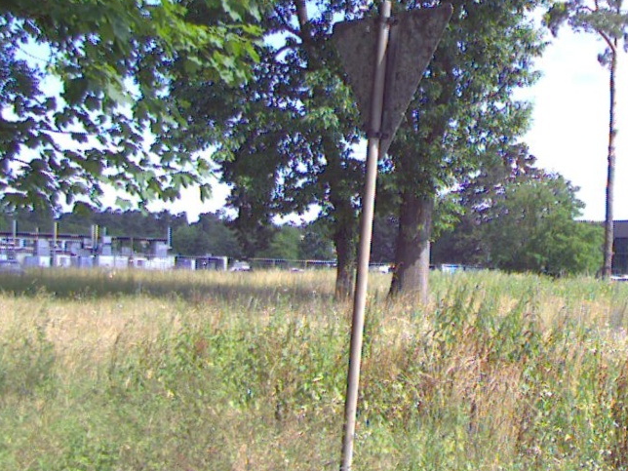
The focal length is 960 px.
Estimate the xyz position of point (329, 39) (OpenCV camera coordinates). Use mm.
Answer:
(88, -1013, 5249)

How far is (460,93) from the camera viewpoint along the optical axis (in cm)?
2913

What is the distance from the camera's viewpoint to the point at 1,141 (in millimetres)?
7499

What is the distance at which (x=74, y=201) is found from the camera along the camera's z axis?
316 inches

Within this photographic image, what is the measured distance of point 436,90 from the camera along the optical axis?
31.1 metres

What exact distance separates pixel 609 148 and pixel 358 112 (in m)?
52.0

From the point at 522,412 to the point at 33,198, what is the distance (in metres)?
3.80

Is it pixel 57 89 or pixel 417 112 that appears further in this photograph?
pixel 417 112

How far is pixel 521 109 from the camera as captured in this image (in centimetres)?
2894

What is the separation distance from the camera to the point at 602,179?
54013 millimetres

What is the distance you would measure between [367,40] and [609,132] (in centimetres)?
5200

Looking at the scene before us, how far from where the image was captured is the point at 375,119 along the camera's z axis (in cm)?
496

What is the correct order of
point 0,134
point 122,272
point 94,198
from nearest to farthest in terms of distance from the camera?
point 0,134 → point 94,198 → point 122,272

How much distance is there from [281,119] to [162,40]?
794 inches

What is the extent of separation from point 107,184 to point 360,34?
2.85m

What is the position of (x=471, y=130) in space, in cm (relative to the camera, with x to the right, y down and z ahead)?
(493, -313, 2977)

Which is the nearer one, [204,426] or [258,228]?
[204,426]

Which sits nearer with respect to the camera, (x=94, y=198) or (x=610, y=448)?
(x=610, y=448)

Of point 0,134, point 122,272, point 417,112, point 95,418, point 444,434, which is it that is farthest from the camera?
point 122,272

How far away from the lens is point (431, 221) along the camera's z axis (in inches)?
1279

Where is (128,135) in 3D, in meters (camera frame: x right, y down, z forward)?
(-1.27, -0.66, 6.74)

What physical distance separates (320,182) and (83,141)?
75.3 ft

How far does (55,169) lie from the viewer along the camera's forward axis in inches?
281
